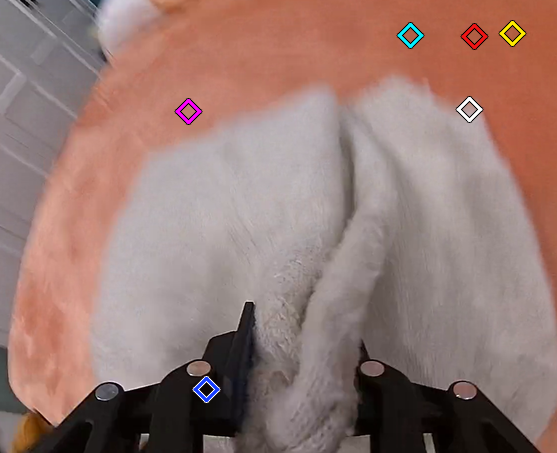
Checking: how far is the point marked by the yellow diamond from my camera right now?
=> 19.9cm
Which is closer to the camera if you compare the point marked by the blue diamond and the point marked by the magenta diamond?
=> The point marked by the blue diamond
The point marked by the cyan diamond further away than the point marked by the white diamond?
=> Yes
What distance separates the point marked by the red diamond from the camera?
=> 22.0cm
